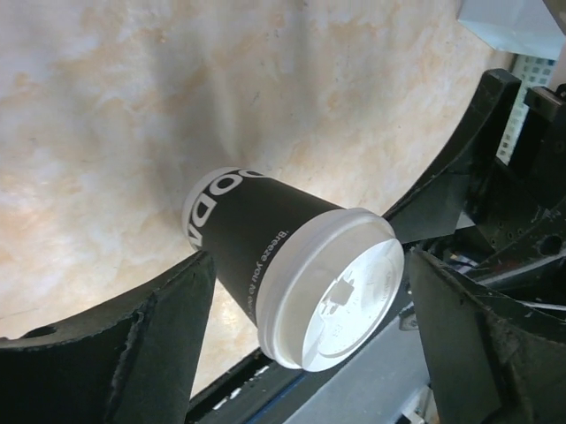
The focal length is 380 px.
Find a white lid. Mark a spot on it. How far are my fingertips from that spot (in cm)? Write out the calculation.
Where the fingertips would meet: at (311, 261), depth ≈ 14.9 cm
White lid: at (332, 278), depth ≈ 16.1 cm
Forward = object depth - fingertip depth = 16.1 - 14.9 = 1.2 cm
Right of the fingertips ≈ 0.9 cm
Down from the fingertips ≈ 0.9 cm
Straight-line distance = √(forward² + right² + down²) = √(1.2² + 0.9² + 0.9²) = 1.7 cm
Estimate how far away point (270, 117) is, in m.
0.256
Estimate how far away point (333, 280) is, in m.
0.161
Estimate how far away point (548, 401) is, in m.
0.062
